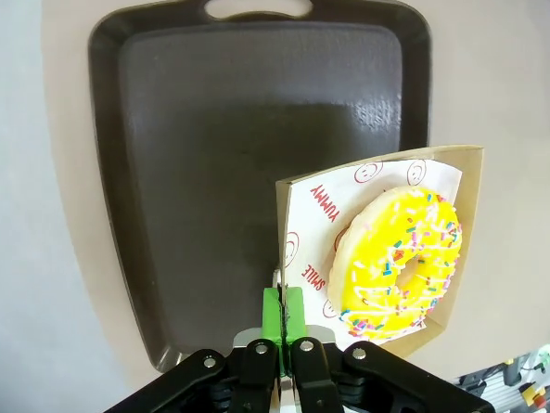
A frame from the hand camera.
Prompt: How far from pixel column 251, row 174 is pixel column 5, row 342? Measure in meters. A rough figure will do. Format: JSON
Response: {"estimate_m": 2.30}

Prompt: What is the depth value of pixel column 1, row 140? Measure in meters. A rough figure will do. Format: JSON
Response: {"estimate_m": 1.10}

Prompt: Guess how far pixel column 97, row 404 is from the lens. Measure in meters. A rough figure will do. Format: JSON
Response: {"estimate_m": 1.74}

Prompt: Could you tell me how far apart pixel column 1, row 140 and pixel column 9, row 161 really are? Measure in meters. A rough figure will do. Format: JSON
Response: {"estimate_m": 0.10}

